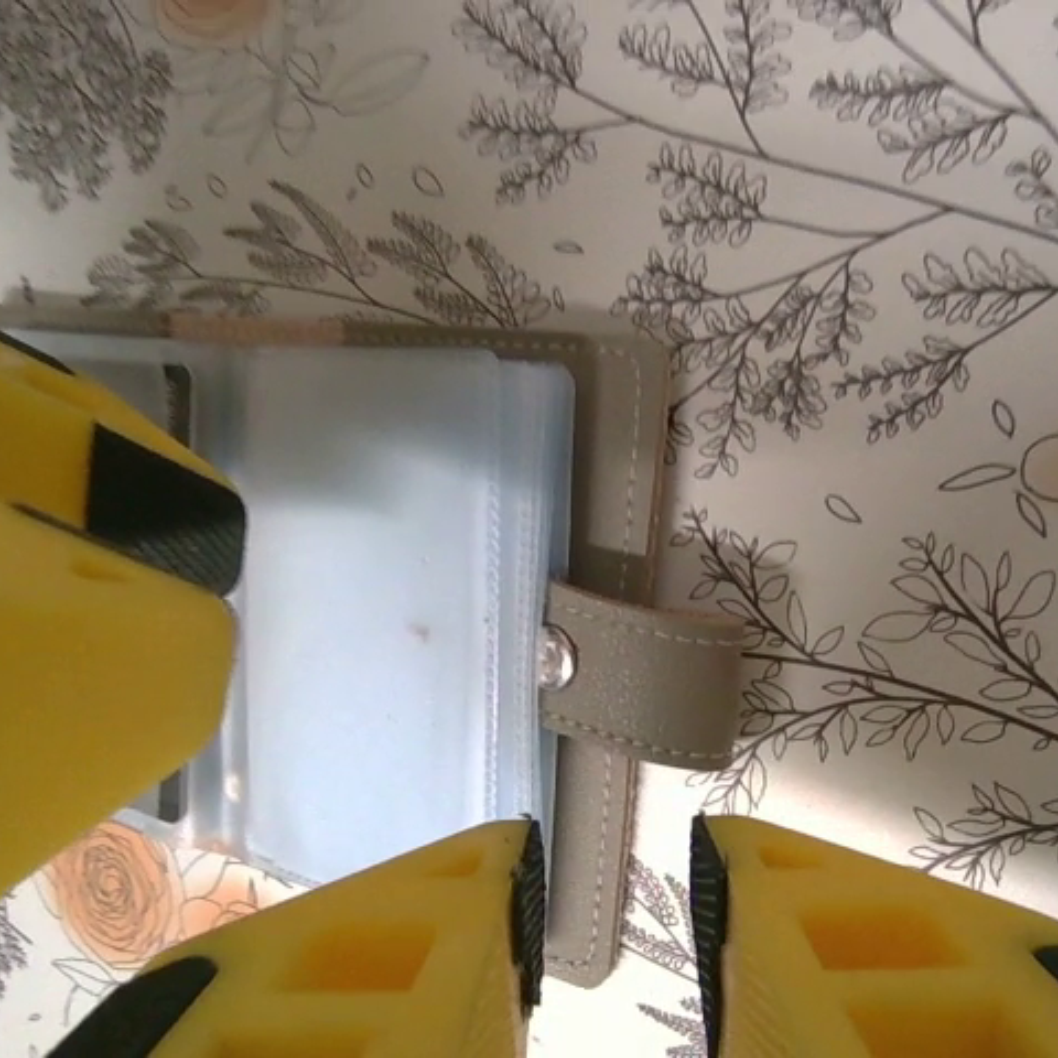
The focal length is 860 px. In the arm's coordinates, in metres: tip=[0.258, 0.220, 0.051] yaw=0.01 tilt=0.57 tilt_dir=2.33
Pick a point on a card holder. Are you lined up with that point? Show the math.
Card holder: pixel (642, 688)
Where the gripper would land: (698, 778)
Gap right in the picture ≈ -0.007 m
Gap up in the picture ≈ 0.013 m
Picture right, in the arm's axes = (cos(yaw), sin(yaw)) = (cos(0.01), sin(0.01)) = (1.000, 0.010)
Picture up, in the arm's axes = (-sin(yaw), cos(yaw)) = (-0.010, 1.000)
Move = gap right · picture right + gap up · picture up = -0.007 · (1.000, 0.010) + 0.013 · (-0.010, 1.000) = (-0.007, 0.013) m
Goal = tip + move = (0.258, 0.220) + (-0.007, 0.013) = (0.251, 0.233) m
Distance to move = √((-0.007)² + 0.013²) = 0.015 m
Lined up (within 0.02 m)? 0.015 < 0.02, so yes
